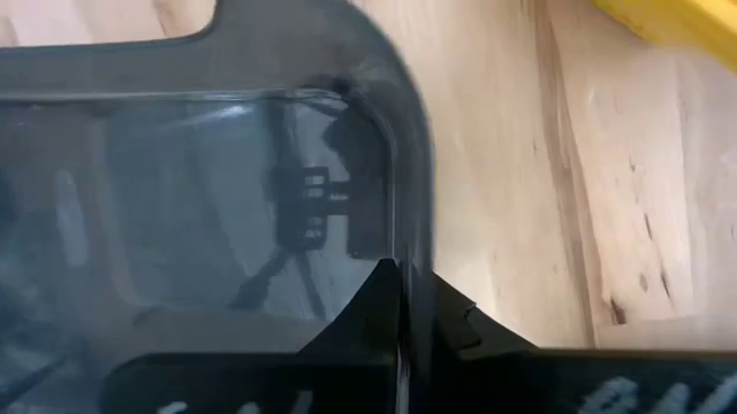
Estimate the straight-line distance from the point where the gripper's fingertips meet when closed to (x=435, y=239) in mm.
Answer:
92

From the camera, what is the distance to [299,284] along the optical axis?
21.5 cm

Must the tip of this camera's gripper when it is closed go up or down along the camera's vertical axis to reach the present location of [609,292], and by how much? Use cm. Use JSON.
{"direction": "down", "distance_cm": 2.3}

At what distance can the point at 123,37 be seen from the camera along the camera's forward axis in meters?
0.20

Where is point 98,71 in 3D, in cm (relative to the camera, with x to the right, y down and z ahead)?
(-15.0, -7.8, 20.7)

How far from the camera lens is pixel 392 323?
6.7 cm

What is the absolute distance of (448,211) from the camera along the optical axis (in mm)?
192

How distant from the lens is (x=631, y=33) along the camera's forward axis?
0.16m

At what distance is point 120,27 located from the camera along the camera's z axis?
20.0 centimetres

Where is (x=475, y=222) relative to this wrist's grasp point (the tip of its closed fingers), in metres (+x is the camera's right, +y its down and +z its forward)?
(0.046, -0.012, 0.082)

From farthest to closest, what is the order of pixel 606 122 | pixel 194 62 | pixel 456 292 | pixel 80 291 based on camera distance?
pixel 80 291 > pixel 194 62 > pixel 606 122 > pixel 456 292

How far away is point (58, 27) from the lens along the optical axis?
206 mm

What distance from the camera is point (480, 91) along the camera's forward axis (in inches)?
6.87

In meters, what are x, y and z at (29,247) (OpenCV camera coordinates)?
(-0.216, 0.024, 0.237)

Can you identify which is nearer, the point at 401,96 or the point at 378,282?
the point at 378,282

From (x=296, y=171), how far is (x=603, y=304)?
6.85 inches

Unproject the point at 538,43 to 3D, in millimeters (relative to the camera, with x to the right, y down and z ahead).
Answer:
(77, -75, 165)

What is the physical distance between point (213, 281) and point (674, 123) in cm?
24.9

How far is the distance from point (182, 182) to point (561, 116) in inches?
7.93

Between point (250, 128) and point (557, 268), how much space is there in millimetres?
177

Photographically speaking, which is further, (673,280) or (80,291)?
(80,291)

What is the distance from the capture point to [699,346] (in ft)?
0.61

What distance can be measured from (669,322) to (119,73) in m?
0.32

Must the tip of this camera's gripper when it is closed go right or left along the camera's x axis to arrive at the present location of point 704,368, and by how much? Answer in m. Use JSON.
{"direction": "right", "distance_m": 0.021}

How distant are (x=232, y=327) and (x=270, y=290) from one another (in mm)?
37

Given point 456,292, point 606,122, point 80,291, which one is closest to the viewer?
point 456,292

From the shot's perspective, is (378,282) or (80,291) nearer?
(378,282)
